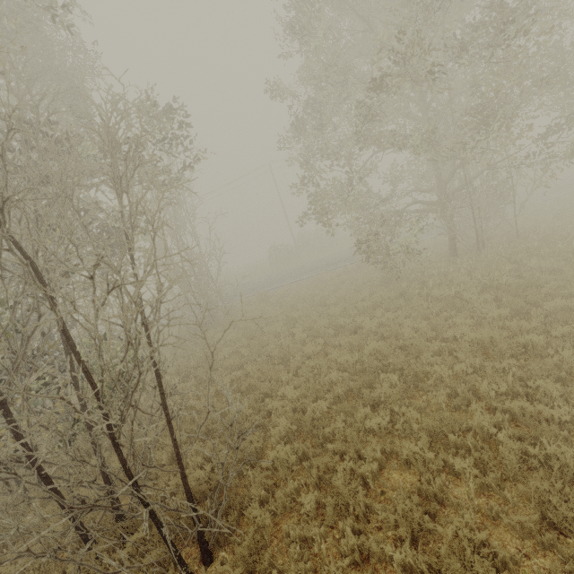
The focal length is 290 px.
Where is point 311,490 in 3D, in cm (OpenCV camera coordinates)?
(43, 358, 505)

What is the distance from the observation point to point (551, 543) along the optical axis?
3590 mm

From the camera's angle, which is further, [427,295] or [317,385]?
[427,295]

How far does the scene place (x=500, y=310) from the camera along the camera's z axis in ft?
26.9

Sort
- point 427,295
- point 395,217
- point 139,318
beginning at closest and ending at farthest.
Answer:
1. point 427,295
2. point 395,217
3. point 139,318

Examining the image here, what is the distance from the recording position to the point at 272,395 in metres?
8.59

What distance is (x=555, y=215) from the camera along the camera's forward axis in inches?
602

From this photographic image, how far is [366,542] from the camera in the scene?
13.5ft

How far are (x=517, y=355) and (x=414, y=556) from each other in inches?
203

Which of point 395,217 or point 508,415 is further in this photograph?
point 395,217

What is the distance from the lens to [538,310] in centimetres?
788

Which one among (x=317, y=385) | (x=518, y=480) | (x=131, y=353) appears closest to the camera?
(x=518, y=480)

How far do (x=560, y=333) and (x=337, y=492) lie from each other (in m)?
6.17

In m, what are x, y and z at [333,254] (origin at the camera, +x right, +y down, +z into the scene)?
(4.62, -3.27, 28.69)

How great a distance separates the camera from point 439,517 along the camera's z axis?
4.22 meters

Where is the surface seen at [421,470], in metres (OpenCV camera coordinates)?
(2.32, 3.16, 4.94)

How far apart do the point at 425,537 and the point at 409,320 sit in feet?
21.9

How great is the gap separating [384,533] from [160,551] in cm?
371

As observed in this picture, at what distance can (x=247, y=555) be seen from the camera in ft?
14.0

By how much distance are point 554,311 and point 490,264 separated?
5387 millimetres

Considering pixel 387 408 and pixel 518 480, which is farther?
pixel 387 408

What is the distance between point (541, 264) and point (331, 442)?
10.2 m

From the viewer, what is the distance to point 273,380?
28.1 feet
